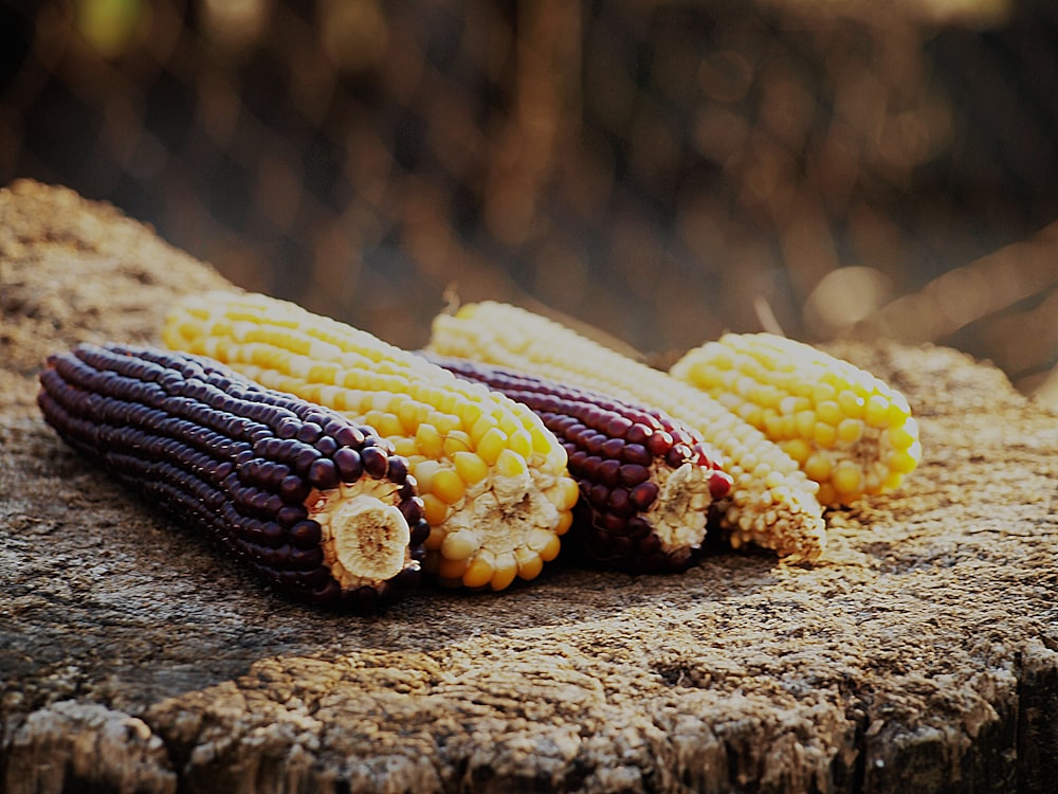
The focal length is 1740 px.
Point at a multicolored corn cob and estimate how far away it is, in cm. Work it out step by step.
Pixel: (423, 420)
Edges: (211, 293), (560, 535)
Apparent size = sqrt((560 - 211)**2 + (535 - 293)**2) = 425 px
Physical size ~ 13.4 cm
Distance from the camera = focal length * physical size / apparent size = 1740 * 13.4 / 425 = 54.9 cm
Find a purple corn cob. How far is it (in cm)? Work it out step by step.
Pixel: (248, 469)
Edges: (48, 361), (419, 564)
Apparent size = sqrt((419 - 48)**2 + (564 - 361)**2) = 423 px
Physical size ~ 12.6 cm
Distance from the camera = focal length * physical size / apparent size = 1740 * 12.6 / 423 = 51.8 cm
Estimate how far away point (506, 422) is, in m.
0.544
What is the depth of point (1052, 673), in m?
0.491
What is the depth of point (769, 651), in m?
0.490
